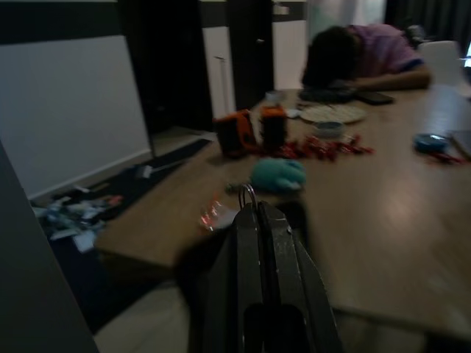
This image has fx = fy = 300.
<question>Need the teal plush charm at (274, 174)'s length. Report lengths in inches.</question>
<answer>3.8</answer>
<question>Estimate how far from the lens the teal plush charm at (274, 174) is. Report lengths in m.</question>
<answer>0.524</answer>
